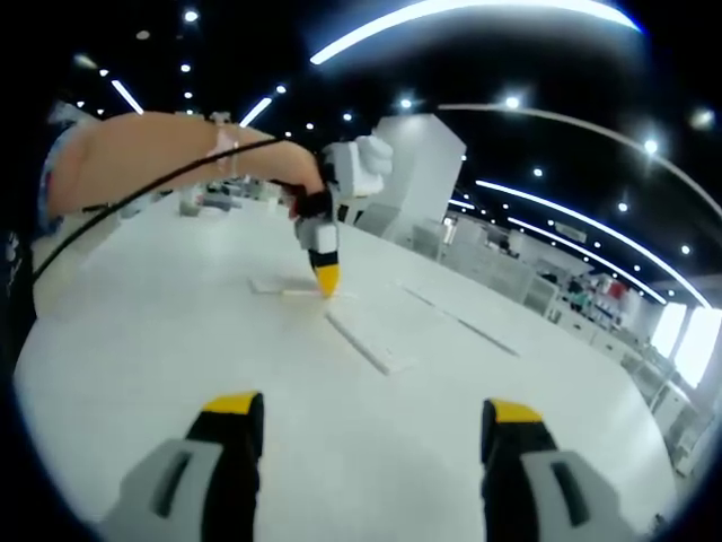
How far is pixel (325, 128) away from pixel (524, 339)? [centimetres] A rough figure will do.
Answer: 495
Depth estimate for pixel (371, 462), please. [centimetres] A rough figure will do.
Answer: 10
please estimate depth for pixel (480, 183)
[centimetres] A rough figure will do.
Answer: 430
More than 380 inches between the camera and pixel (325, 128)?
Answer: No.
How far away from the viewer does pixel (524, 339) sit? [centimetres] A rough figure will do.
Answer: 40
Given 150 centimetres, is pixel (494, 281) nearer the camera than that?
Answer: Yes.
